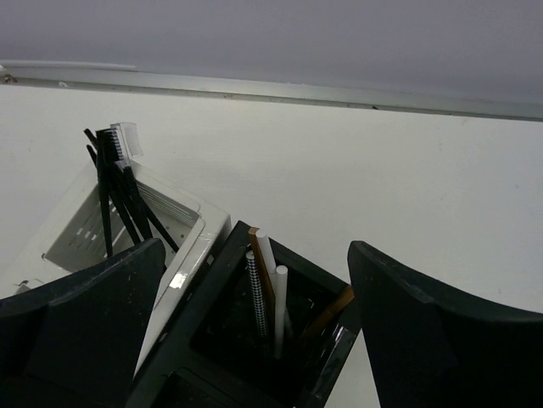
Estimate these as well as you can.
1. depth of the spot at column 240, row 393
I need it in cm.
Measured from the camera, the spot at column 240, row 393 is 19.8 cm away.
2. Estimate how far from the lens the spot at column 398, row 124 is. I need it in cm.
In camera coordinates, the spot at column 398, row 124 has a depth of 40.6 cm.
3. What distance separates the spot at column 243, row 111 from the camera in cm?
The photo places the spot at column 243, row 111 at a depth of 39.8 cm.
